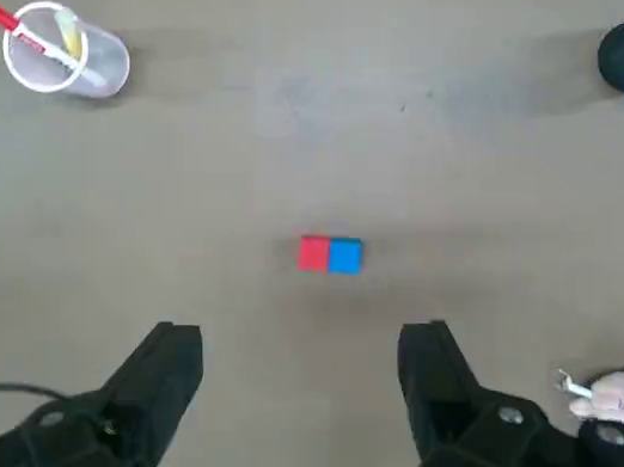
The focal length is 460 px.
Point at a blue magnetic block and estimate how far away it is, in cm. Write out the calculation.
Pixel: (344, 260)
Endpoints: (344, 273), (346, 237)
Apparent size = sqrt((346 - 344)^2 + (273 - 237)^2) = 36 px
True size: about 4.1 cm
Depth = focal length * true size / apparent size = 460 * 4.1 / 36 = 52.4 cm
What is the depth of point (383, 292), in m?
0.567
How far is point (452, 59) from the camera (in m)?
0.540
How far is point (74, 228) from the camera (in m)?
0.583
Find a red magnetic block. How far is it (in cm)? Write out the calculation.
Pixel: (314, 246)
Endpoints: (312, 270), (315, 237)
Apparent size = sqrt((315 - 312)^2 + (270 - 237)^2) = 33 px
True size: about 3.9 cm
Depth = focal length * true size / apparent size = 460 * 3.9 / 33 = 54.4 cm
